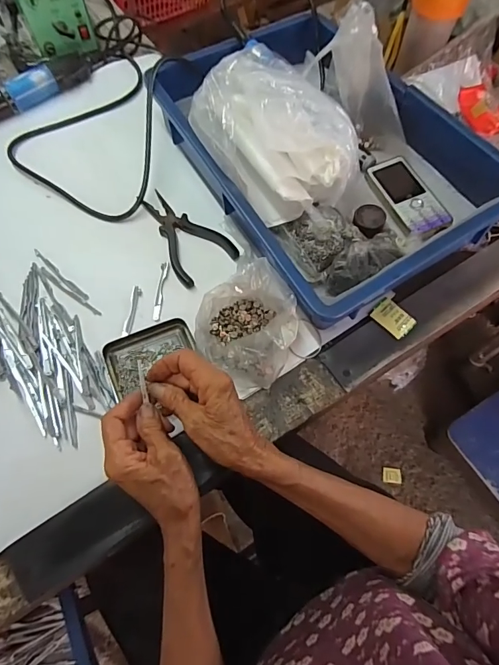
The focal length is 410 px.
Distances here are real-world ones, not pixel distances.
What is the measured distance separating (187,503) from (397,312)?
320 millimetres

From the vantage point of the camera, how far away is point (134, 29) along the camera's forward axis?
70.4 cm

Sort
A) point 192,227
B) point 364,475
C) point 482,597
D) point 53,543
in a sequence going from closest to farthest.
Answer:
point 482,597, point 53,543, point 192,227, point 364,475

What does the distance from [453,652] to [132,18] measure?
36.74 inches

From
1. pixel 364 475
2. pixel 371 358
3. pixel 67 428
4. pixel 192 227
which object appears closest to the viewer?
pixel 67 428

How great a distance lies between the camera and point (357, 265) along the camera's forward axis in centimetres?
44.3

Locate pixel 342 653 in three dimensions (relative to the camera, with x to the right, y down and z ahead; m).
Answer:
(0.070, 0.243, 0.299)

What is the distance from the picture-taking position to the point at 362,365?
45.6 centimetres

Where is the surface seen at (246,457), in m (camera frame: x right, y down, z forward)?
(-0.003, 0.101, 0.328)

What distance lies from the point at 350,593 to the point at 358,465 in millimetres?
766

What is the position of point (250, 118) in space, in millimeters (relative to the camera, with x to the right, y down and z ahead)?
(1, -239, 473)

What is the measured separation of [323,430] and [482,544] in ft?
2.621

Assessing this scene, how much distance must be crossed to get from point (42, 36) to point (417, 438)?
1168 millimetres

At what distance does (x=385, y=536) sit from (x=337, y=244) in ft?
1.036

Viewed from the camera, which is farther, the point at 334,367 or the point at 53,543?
the point at 334,367

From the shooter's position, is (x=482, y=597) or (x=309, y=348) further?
(x=309, y=348)

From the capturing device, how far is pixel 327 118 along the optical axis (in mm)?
466

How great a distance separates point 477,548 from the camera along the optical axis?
31.6 cm

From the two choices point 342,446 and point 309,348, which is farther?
point 342,446

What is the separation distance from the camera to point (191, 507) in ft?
1.049

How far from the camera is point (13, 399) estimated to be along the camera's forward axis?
0.432 metres

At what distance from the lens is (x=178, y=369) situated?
354mm

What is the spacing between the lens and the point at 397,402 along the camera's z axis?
1.159 metres
